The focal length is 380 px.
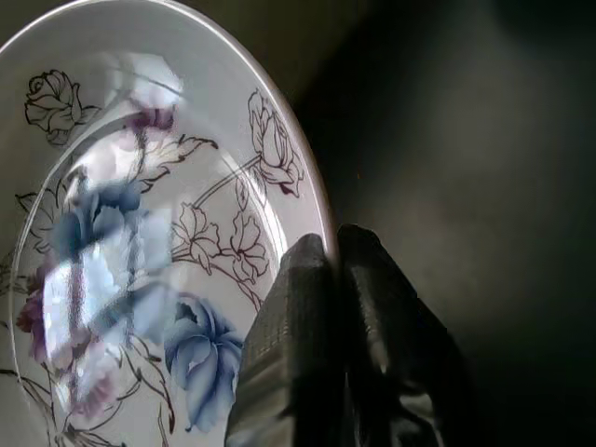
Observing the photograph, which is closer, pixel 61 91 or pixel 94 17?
pixel 94 17

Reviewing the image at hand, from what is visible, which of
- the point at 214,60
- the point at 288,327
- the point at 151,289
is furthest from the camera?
the point at 151,289

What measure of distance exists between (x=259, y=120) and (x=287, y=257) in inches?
1.81

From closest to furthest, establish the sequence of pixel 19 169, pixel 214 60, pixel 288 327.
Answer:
pixel 288 327
pixel 214 60
pixel 19 169

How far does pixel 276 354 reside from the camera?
0.061 meters

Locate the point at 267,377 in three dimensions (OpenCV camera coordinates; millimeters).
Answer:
(-5, 25, 60)

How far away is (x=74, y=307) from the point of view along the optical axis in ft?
0.499

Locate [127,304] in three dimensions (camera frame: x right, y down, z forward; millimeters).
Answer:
(-63, 32, 139)

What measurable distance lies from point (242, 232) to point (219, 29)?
2.33 inches

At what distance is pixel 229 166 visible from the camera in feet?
0.415

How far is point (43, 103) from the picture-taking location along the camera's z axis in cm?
15.5

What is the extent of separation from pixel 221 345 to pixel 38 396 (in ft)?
0.311

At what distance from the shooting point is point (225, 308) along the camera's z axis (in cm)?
12.1

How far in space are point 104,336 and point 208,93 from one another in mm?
98

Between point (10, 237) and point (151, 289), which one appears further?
point (10, 237)

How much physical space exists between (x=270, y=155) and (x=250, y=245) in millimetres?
29

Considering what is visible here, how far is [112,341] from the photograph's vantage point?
0.462 ft

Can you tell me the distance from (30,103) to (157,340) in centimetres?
11.1

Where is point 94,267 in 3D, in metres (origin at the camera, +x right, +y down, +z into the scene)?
(-0.081, 0.019, 0.149)

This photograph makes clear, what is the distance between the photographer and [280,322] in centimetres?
6.6

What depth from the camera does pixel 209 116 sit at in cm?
12.7

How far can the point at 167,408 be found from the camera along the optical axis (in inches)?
5.06

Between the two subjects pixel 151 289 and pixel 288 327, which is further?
pixel 151 289
